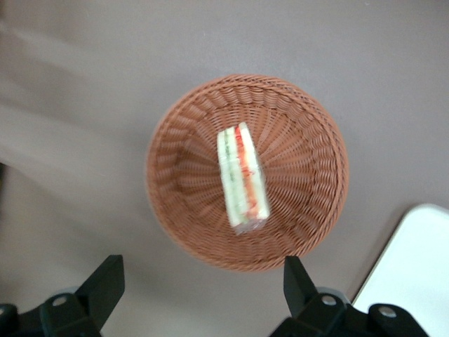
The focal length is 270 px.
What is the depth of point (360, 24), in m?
0.39
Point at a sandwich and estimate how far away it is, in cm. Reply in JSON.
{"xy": [242, 179], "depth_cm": 35.0}
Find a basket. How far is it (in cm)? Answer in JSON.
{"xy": [317, 147], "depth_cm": 40.0}
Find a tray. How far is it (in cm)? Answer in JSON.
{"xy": [414, 274], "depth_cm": 45.7}
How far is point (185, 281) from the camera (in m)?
0.50
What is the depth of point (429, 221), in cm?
43.5
